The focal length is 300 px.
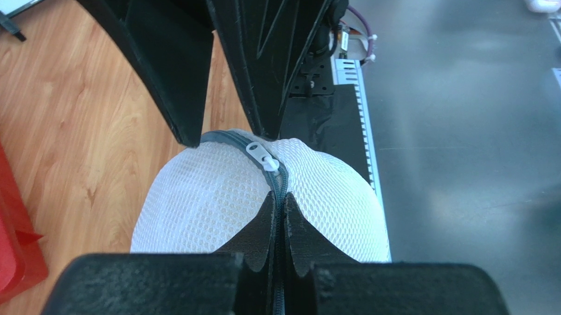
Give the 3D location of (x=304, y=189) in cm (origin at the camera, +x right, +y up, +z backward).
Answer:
(1.2, -1.7, -15.8)

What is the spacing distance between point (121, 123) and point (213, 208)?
304mm

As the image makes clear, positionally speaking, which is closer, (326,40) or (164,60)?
(164,60)

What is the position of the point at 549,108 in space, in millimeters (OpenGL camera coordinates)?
(426, 78, -470)

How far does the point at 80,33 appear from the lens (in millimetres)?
457

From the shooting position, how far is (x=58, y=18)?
0.465 metres

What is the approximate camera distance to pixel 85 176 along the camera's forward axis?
36.9 centimetres

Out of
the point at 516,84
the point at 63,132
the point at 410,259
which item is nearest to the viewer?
the point at 410,259

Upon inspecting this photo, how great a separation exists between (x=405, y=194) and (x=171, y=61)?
33.4 cm

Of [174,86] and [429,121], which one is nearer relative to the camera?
[174,86]

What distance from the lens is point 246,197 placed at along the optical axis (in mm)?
160

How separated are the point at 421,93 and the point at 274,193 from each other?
40.2 centimetres

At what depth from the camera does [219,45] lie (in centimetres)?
46.8

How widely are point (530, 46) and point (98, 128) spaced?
27.90 inches

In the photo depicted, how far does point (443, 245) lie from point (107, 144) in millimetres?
444

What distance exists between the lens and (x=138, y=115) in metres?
0.409

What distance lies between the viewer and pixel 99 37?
0.457 metres

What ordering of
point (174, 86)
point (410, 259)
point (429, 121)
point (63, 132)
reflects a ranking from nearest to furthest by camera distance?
point (174, 86) < point (410, 259) < point (63, 132) < point (429, 121)

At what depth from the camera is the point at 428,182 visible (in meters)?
0.400

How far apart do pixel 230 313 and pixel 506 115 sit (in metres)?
0.559

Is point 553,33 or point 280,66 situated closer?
point 280,66

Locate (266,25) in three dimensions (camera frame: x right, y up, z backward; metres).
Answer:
(-0.006, 0.052, -0.120)

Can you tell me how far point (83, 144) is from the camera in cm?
38.5
